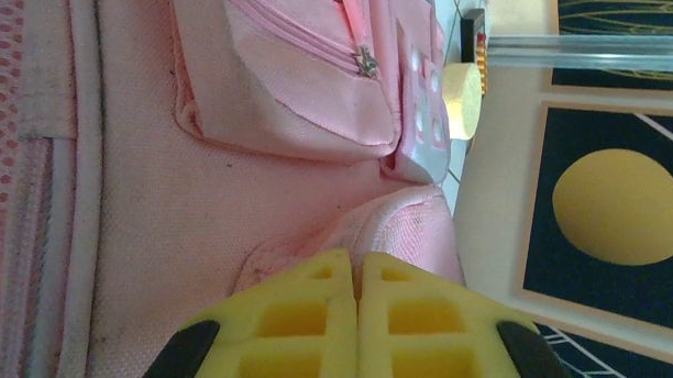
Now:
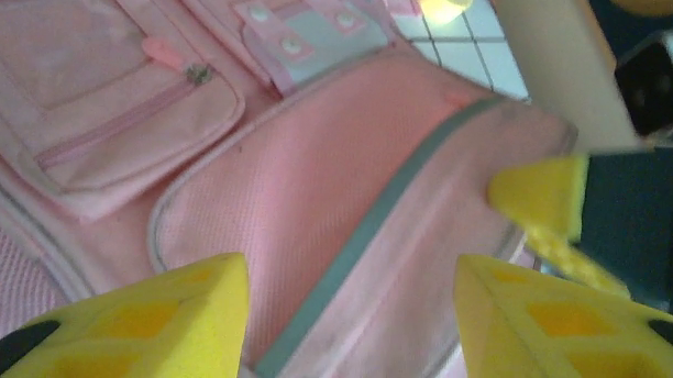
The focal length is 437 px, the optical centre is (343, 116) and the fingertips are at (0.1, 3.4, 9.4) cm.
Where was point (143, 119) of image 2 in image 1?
[313, 54]
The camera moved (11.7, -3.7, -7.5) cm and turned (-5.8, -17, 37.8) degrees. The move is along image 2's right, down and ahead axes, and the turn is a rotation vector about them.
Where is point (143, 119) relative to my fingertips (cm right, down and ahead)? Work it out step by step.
Match in image 1: (313, 54)
Lens distortion: small
Corrected for the turn = (313, 54) rotated by (5.8, 17, -37.8) degrees = (388, 1)
Shift in x = 388 - 143 = 245 px
Pixels from centre = 388 - 343 = 45 px
Depth = (focal length · move right - pixels from centre · move ahead) / shift = (437 · 11.7 - 45 · (-7.5)) / 245 = (5112.9 - (-337.5)) / 245 = 5450.4 / 245 = 22.2 cm
Right of the camera = (x - centre x) · depth / focal length = (143 - 343) · 22.2 / 437 = -10.2 cm
Down from the camera = (y - centre y) · depth / focal length = (119 - 116) · 22.2 / 437 = 0.2 cm
Offset = (right, down, depth) - fingertips = (-10.2, 0.2, 22.2) - (0.1, 3.4, 9.4) = (-10.3, -3.2, 12.8) cm
Between the fingers? no
